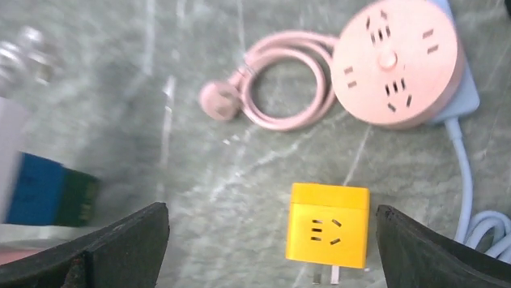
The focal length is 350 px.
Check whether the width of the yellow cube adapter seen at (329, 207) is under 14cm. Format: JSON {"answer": true}
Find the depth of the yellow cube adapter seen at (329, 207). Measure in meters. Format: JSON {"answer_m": 0.262}
